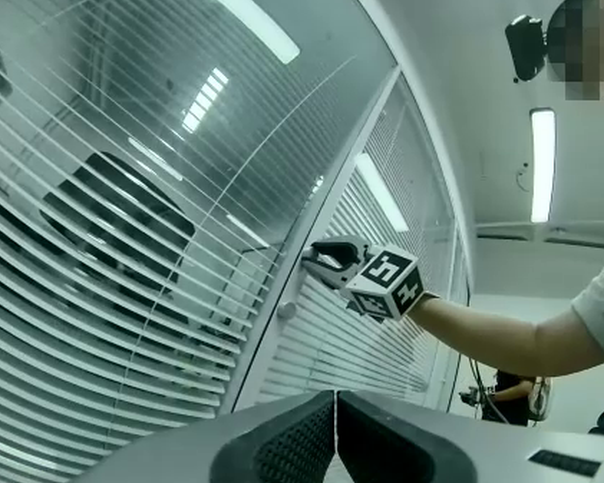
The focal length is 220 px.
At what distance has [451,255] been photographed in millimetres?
1372

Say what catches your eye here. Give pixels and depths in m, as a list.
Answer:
- knob [290,308]: 0.353 m

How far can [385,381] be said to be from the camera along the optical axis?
60.8cm

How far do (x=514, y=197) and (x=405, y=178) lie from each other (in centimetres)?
291.0

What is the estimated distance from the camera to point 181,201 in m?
0.30

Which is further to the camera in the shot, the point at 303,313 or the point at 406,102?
the point at 406,102

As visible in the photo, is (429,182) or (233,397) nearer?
(233,397)

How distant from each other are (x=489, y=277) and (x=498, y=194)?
1.23 meters

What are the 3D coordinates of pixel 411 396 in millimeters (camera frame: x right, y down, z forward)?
(500, 712, 757)

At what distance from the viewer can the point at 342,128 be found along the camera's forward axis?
57.3cm

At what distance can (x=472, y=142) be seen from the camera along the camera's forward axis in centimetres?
214.7

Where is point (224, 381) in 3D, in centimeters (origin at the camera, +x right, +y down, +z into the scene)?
(-13.4, 22.2, 30.1)

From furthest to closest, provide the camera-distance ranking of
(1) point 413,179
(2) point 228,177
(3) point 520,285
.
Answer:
(3) point 520,285 → (1) point 413,179 → (2) point 228,177

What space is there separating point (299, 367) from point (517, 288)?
3441mm

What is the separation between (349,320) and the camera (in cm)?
51.0

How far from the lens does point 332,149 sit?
537 millimetres

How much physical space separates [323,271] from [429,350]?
1023 millimetres

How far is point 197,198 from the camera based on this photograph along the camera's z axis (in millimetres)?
321
